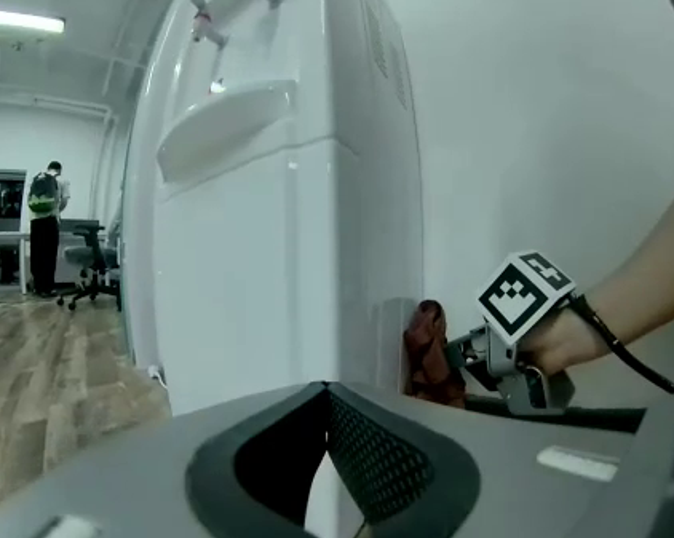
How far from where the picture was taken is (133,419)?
14.10 inches

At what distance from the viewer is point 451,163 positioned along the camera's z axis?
370 mm

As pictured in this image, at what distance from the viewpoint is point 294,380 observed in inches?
6.58

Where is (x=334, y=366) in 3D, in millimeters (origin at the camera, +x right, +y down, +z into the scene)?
(-1, 64, 152)

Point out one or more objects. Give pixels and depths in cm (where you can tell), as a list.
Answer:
- cloth [427,350]: 29.1 cm
- tall white water dispenser [277,181]

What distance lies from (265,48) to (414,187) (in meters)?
0.274

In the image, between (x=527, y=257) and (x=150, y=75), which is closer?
(x=527, y=257)

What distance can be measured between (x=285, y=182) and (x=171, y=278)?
202 mm

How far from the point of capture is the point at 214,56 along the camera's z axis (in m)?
0.264

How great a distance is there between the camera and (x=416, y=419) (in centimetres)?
7.4

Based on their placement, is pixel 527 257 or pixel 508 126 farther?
pixel 508 126

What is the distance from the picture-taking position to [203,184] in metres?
0.207

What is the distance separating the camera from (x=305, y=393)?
9.5cm

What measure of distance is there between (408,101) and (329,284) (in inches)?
14.84

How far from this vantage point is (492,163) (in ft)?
1.100

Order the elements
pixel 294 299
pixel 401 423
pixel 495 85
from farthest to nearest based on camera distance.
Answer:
pixel 495 85 → pixel 294 299 → pixel 401 423

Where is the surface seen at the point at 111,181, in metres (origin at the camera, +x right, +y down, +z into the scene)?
(-3.198, -1.264, 2.541)

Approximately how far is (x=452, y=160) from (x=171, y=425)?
0.460 m
